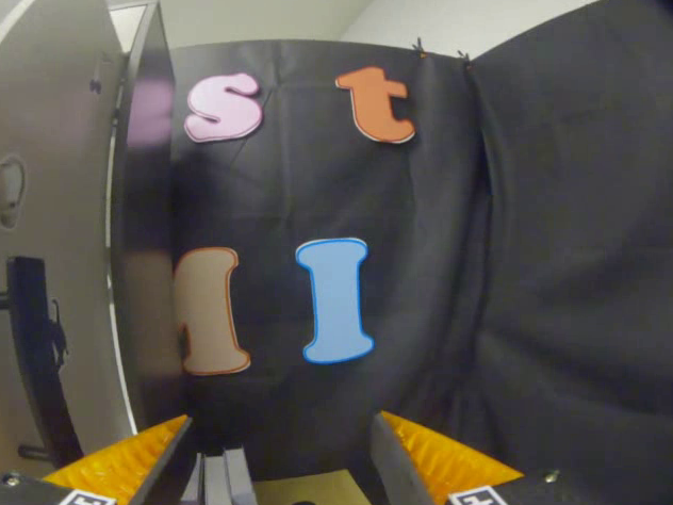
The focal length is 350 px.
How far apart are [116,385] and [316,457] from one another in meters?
0.666

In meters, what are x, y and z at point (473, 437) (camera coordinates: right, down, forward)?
(0.420, 0.579, 0.789)

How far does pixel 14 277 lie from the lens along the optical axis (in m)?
0.104

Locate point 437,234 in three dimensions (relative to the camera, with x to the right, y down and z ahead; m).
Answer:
(0.252, -0.052, 0.825)

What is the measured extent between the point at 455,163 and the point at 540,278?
398mm

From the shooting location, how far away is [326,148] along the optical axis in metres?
0.798

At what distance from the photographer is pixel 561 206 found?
25.87 inches

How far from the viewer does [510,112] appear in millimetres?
784

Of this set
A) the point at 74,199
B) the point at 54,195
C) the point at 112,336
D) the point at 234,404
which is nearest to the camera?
the point at 54,195

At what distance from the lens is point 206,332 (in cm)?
67.9

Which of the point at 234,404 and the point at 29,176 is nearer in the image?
the point at 29,176

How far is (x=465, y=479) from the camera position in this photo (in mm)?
81

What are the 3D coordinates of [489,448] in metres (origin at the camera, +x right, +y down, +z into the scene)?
(0.451, 0.585, 0.726)

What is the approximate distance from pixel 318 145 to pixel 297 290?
15.66 inches

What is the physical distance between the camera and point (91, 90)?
0.247 metres

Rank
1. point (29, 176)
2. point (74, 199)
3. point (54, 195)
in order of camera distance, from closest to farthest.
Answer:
point (29, 176) < point (54, 195) < point (74, 199)

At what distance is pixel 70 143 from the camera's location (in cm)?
22.3

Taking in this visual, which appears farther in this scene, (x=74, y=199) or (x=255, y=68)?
(x=255, y=68)

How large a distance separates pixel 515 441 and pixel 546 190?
0.699 m

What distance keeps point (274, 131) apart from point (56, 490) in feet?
2.762

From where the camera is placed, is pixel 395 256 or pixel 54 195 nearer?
pixel 54 195

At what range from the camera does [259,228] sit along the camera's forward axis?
74.0cm

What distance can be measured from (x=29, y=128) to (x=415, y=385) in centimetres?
92.7
